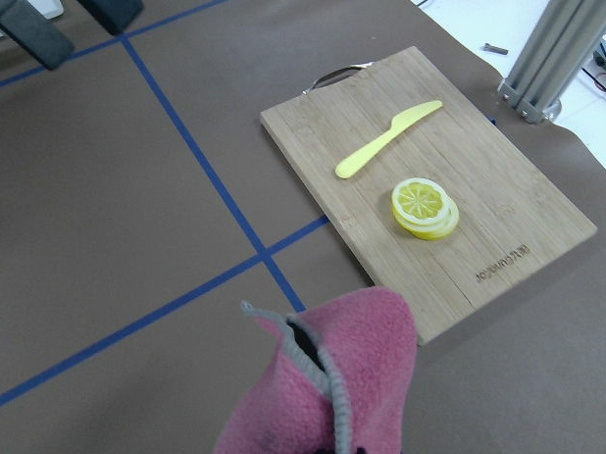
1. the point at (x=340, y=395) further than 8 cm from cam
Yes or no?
yes
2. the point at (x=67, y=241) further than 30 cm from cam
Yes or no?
yes
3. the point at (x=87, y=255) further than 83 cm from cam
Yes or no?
no
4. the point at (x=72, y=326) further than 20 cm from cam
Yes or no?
yes
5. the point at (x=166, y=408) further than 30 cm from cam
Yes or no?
yes
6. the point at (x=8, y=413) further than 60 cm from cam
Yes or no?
no
